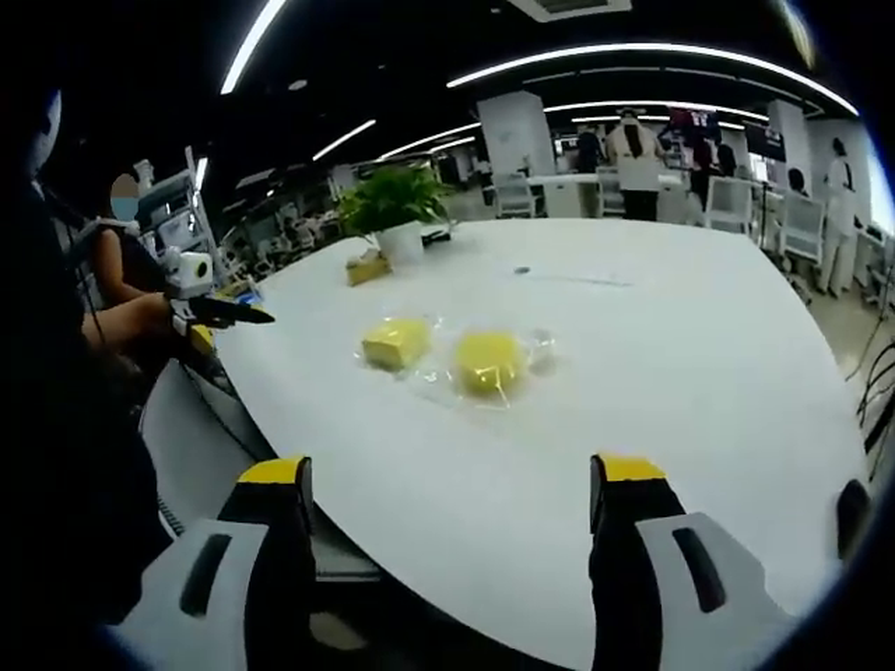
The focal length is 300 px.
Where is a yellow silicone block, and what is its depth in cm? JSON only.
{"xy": [396, 343], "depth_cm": 41.7}
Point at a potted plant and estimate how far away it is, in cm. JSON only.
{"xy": [389, 206], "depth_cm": 81.1}
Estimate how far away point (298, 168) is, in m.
4.560
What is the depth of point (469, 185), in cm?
513.2
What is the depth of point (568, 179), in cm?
260.4
